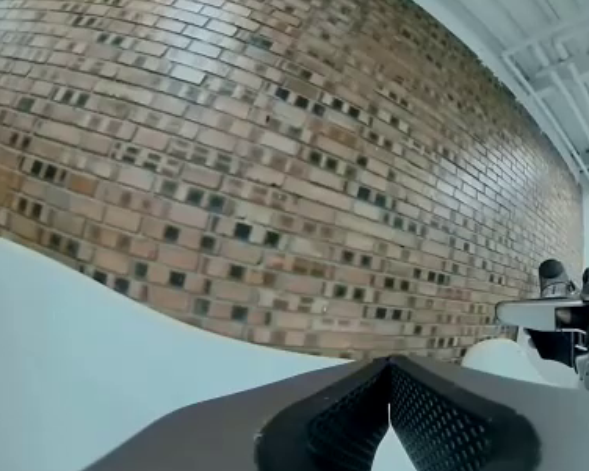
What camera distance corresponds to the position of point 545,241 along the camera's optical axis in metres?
1.15

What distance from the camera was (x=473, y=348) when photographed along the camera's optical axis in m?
0.81

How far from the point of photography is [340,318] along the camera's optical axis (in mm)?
807

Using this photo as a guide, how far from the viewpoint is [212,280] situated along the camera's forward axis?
2.437 ft

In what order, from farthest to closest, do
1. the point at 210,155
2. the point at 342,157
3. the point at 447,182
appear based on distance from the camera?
the point at 447,182, the point at 342,157, the point at 210,155

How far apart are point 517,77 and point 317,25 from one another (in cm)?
177.0

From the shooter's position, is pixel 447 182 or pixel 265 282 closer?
pixel 265 282

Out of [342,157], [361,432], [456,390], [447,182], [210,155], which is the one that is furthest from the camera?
[447,182]

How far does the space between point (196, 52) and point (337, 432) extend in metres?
1.07

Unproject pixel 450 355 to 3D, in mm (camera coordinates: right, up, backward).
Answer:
(706, -600, -892)

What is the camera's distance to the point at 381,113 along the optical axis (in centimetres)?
89.1

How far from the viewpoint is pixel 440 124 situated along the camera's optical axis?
0.97 meters

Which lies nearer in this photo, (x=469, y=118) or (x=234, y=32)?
(x=234, y=32)

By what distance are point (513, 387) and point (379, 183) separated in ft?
2.94

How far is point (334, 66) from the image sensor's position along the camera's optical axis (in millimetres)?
860

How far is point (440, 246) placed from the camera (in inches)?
36.03

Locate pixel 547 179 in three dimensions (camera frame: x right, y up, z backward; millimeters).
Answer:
(2084, 514, -1231)

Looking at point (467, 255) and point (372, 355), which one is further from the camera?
point (467, 255)

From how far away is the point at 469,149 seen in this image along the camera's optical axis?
1003 millimetres

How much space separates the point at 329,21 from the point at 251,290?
117.2cm

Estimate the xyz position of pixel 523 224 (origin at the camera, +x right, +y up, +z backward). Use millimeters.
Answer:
(1492, 78, -1086)

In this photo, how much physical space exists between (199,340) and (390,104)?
1.14m

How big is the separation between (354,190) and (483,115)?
3.644ft
